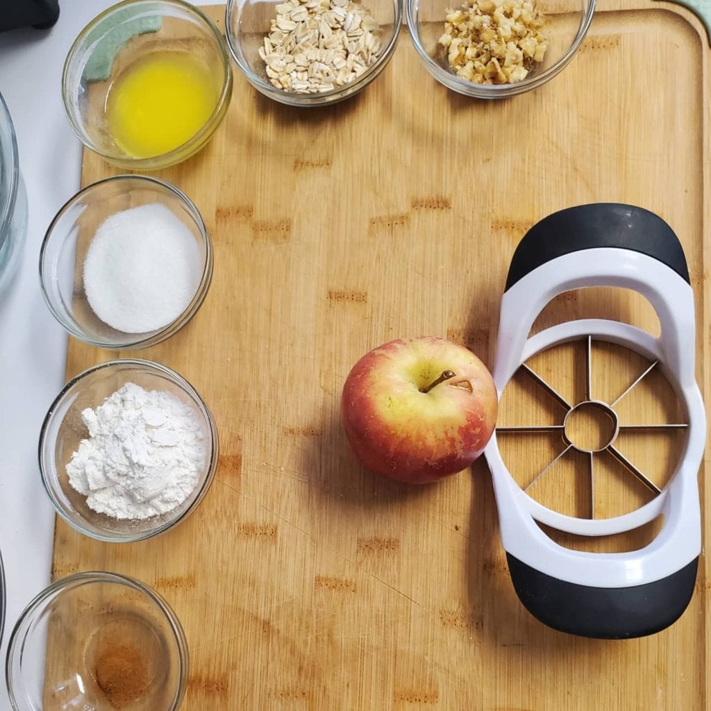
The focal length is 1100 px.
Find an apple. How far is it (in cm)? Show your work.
Position in the image: (419, 409)
Opposite edges: (344, 421), (496, 394)
Size in pixels = sqrt((496 - 344)^2 + (421 - 394)^2) = 154 px
Real size ≈ 6.8 cm
Depth = focal length * real size / size in pixels = 1100 * 6.8 / 154 = 48.6 cm
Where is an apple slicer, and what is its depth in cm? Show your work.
Position in the image: (673, 353)
Opposite edges: (598, 207), (605, 637)
Size in pixels = sqrt((605 - 598)^2 + (637 - 207)^2) = 430 px
Real size ≈ 19.6 cm
Depth = focal length * real size / size in pixels = 1100 * 19.6 / 430 = 50.1 cm
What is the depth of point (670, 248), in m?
0.503
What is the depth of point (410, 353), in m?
0.491
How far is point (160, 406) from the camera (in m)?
0.532
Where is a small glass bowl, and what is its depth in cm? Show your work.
Position in the image: (75, 431)
Opposite edges: (90, 536), (139, 360)
Size in pixels = sqrt((139 - 90)^2 + (536 - 360)^2) = 183 px
Real size ≈ 9.0 cm
Depth = focal length * real size / size in pixels = 1100 * 9.0 / 183 = 54.1 cm
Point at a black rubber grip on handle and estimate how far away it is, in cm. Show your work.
Position in the image: (603, 603)
Opposite edges: (519, 598), (685, 607)
Size in pixels = sqrt((685 - 519)^2 + (607 - 598)^2) = 166 px
Real size ≈ 7.3 cm
Depth = focal length * real size / size in pixels = 1100 * 7.3 / 166 = 48.4 cm
